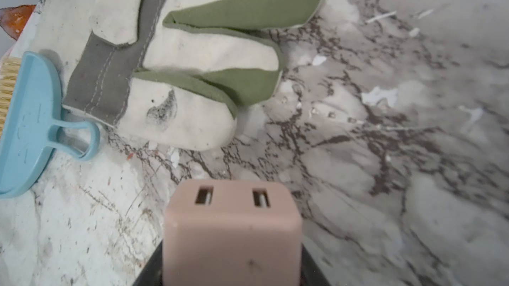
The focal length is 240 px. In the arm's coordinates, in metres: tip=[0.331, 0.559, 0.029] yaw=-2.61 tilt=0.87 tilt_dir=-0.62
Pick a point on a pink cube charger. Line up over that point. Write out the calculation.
Pink cube charger: at (231, 223)
Spot straight below the gripper: (225, 253)
Offset right in the picture: about 0.018 m
Offset up in the picture: about 0.014 m
Picture right, in the arm's axes = (cos(yaw), sin(yaw)) = (cos(-2.61), sin(-2.61)) = (-0.862, -0.507)
Picture up, in the arm's axes = (-sin(yaw), cos(yaw)) = (0.507, -0.862)
Move = offset right * picture right + offset up * picture up = 0.018 * (-0.862, -0.507) + 0.014 * (0.507, -0.862) = (-0.008, -0.021) m
Goal = tip + move = (0.331, 0.559) + (-0.008, -0.021) = (0.323, 0.538) m
Length of the move = sqrt((-0.008)^2 + (-0.021)^2) = 0.022 m
Lined up to begin with (within 0.02 m)? 0.022 >= 0.02, so no
